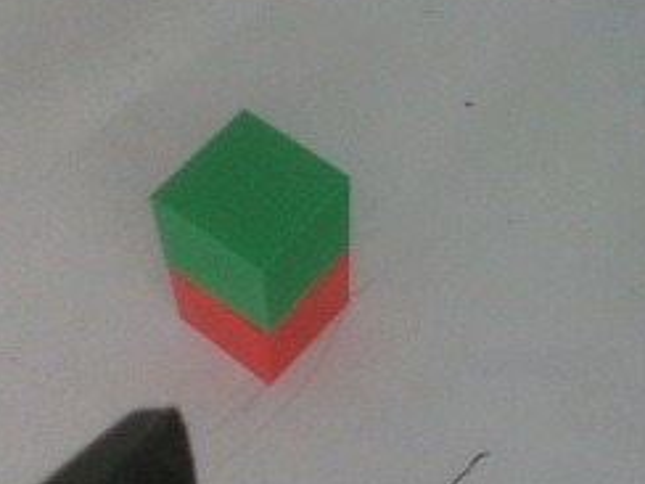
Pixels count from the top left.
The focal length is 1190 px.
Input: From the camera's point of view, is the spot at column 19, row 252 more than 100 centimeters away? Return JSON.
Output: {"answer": false}
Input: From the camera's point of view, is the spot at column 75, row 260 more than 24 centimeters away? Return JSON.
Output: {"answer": true}
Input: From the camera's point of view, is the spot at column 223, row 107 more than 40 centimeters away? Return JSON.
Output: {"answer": true}
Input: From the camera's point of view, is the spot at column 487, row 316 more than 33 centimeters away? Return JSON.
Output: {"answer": true}
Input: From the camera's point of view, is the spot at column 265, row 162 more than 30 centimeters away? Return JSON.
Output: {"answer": true}
